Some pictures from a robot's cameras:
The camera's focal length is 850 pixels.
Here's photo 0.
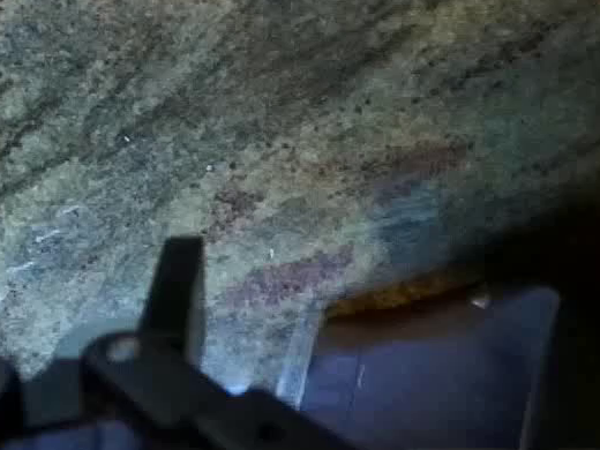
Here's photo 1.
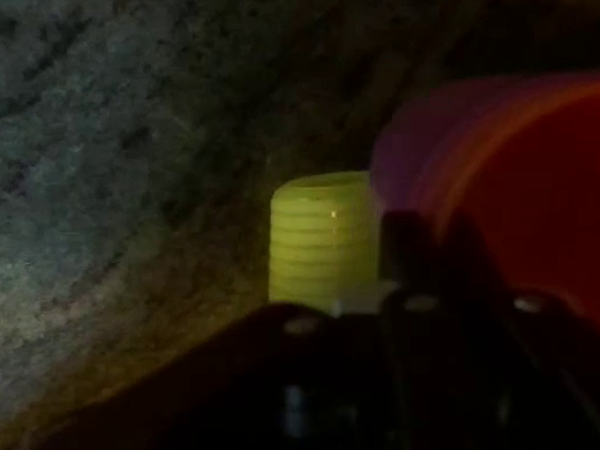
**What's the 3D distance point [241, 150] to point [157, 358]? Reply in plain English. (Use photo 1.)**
Roughly 11.2 centimetres.

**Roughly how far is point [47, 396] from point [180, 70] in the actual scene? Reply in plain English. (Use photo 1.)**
Looks like 17.3 centimetres.

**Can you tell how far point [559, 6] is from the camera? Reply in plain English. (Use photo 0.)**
Roughly 38.3 centimetres.

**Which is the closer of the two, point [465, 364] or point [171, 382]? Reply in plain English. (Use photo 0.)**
The closer one is point [171, 382].

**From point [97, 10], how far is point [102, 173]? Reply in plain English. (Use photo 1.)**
Looks like 7.3 centimetres.

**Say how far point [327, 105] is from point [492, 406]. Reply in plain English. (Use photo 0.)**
They're about 16.2 centimetres apart.

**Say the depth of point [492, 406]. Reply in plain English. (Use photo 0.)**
39.2 centimetres or so.

